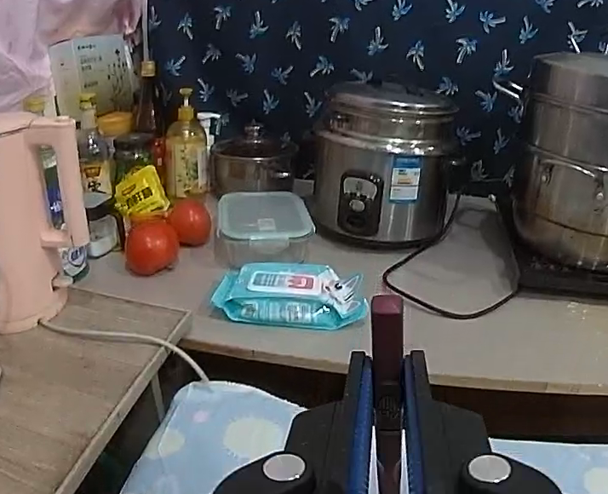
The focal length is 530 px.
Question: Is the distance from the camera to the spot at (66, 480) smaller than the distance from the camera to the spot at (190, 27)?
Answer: Yes

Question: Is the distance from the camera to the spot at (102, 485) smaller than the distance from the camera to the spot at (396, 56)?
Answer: Yes

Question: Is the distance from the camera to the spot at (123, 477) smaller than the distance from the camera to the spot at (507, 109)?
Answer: Yes

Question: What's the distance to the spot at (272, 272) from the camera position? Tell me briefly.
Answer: Maybe 72.5 cm.

